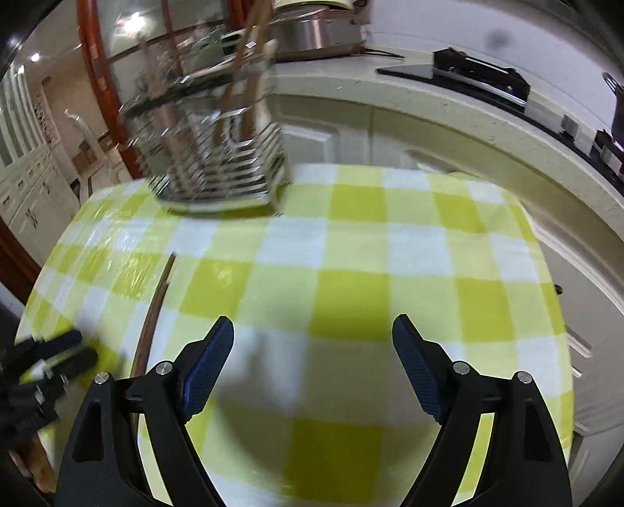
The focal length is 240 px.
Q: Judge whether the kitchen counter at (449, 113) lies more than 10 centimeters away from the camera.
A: Yep.
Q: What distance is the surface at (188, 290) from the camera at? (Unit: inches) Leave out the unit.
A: 7
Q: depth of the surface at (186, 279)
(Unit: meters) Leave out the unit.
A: 0.20
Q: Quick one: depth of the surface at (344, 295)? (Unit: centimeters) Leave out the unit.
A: 18
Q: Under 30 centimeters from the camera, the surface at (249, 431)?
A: Yep.
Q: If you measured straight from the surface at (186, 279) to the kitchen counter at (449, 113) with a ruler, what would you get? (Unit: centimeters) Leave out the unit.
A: 35
